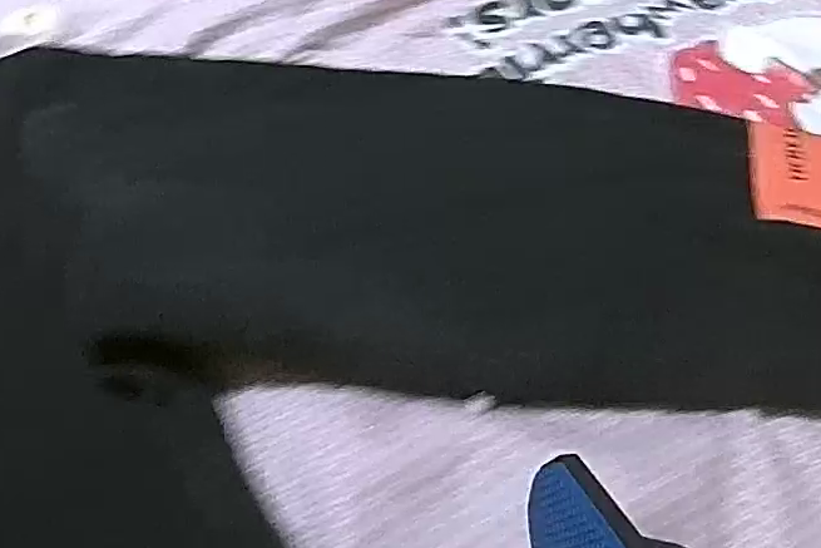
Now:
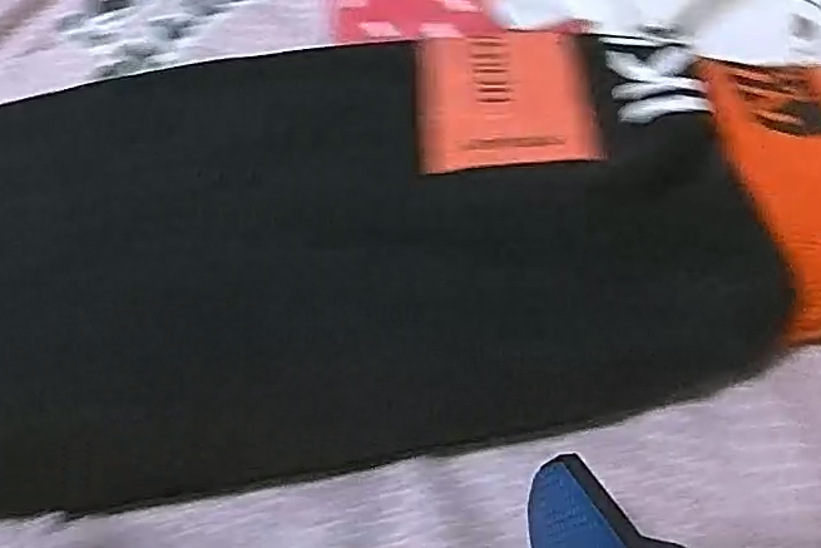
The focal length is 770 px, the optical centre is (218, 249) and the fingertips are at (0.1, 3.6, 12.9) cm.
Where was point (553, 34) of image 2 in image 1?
out of view
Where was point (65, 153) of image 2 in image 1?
[469, 124]
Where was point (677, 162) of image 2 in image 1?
out of view
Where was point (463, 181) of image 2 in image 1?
[772, 228]
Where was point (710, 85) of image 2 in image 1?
out of view
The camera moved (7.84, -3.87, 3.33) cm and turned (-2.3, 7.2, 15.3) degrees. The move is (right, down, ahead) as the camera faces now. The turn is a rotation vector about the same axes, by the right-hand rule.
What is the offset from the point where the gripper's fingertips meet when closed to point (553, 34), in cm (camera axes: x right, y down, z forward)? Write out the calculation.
Match in image 1: out of view, so can't triangulate
Estimated depth ≈ 19.0 cm
Right of the camera ≈ 9.1 cm
Down from the camera ≈ -5.9 cm
Offset = (right, down, depth) - fingertips = (9.1, -5.9, 19.0) - (0.1, 3.6, 12.9) = (9.0, -9.5, 6.1) cm
Would closing now pinch that exact spot? no
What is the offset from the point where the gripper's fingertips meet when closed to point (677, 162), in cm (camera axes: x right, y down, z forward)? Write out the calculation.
Match in image 1: out of view, so can't triangulate
Estimated depth ≈ 14.8 cm
Right of the camera ≈ 10.2 cm
Down from the camera ≈ -1.9 cm
Offset = (right, down, depth) - fingertips = (10.2, -1.9, 14.8) - (0.1, 3.6, 12.9) = (10.1, -5.5, 1.9) cm
Would closing now pinch that exact spot? no
